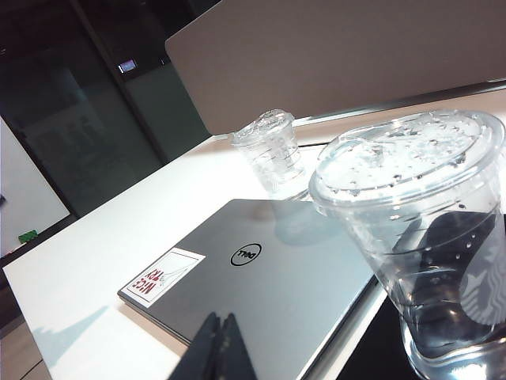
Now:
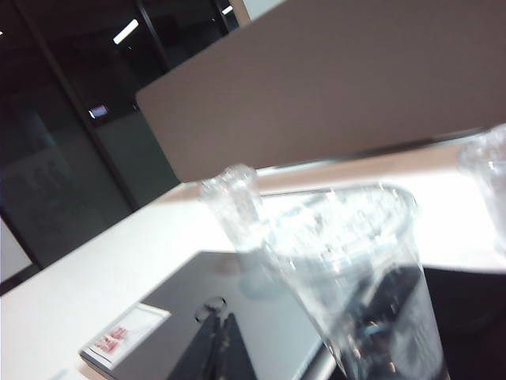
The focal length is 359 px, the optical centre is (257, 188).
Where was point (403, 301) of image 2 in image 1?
[482, 240]
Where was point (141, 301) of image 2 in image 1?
[176, 245]
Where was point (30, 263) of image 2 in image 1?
[68, 213]
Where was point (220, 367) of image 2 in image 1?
on the gripper
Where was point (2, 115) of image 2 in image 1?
[35, 69]
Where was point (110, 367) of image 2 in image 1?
[147, 306]
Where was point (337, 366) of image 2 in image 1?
[382, 313]
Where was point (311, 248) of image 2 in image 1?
[373, 179]
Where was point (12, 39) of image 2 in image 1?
out of view
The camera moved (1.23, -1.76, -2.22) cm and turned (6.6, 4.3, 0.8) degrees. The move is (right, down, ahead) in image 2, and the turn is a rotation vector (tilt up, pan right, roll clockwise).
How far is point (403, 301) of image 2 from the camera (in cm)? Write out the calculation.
Same point in image 1: (482, 240)
Lens distortion: small
Corrected for the turn = (482, 240) rotated by (-6.6, -4.3, -0.8) degrees = (452, 277)
Parallax in x = 452 - 403 = 49 px
Pixels from centre = 452 - 257 = 195 px
Depth = (focal length × move right - pixels from centre × move ahead) / parallax = (359 × 1.23 - 195 × (-2.22)) / 49 = (441.57 - (-432.9)) / 49 = 874.47 / 49 = 17.8 cm
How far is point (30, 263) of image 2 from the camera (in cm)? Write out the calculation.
Same point in image 1: (68, 213)
Lens distortion: small
Corrected for the turn = (68, 213) rotated by (-6.6, -4.3, -0.8) degrees = (29, 260)
Parallax in y = 260 - 263 = -3 px, too small to triangulate
Estimated depth ≈ 273.6 cm
